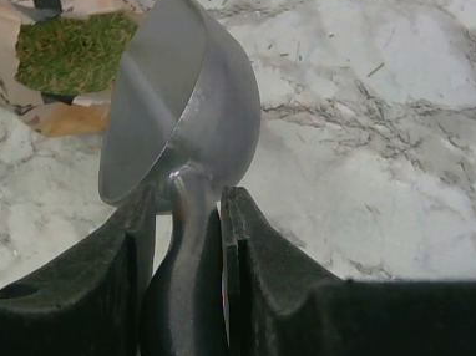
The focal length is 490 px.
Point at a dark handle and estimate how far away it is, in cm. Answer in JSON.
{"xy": [183, 335], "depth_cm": 9.6}
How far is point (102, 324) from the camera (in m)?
0.072
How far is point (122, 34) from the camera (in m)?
0.281
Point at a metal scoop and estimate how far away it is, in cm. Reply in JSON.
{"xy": [183, 118], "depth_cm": 15.7}
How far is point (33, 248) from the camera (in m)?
0.476
